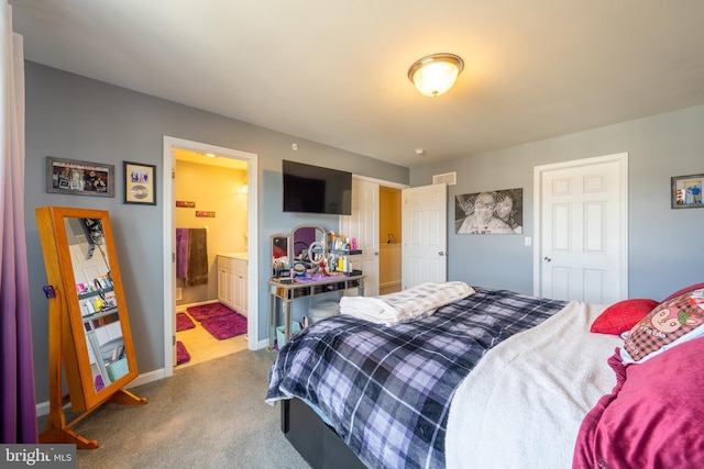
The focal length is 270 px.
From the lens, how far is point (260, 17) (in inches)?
57.4

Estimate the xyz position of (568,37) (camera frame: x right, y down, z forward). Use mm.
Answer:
(1278, -1164, 1585)

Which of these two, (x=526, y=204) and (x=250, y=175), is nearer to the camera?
(x=250, y=175)

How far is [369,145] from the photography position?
350 cm

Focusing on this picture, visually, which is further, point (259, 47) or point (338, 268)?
point (338, 268)

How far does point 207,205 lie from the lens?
14.7 ft

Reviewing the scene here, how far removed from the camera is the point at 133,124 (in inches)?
86.0

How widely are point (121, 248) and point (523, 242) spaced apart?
13.9 feet

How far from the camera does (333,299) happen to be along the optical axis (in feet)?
10.6

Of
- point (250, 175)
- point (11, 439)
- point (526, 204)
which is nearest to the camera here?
point (11, 439)

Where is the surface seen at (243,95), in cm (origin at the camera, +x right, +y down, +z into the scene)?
(-91, -117, 224)

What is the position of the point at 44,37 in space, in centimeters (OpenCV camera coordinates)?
(-185, -119, 162)

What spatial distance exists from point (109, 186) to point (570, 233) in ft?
14.9

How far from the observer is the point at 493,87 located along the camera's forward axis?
6.93ft

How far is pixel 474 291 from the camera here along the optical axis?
2168 mm

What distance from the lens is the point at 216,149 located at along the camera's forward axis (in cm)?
258

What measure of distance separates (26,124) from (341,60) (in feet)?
7.05

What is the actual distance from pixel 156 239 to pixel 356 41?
7.23 feet

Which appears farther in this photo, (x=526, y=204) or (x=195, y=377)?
(x=526, y=204)

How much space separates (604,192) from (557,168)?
525 mm

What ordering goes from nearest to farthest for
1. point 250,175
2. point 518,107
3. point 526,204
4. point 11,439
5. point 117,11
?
1. point 11,439
2. point 117,11
3. point 518,107
4. point 250,175
5. point 526,204

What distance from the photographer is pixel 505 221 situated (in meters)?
3.54

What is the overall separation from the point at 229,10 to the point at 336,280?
7.44 ft
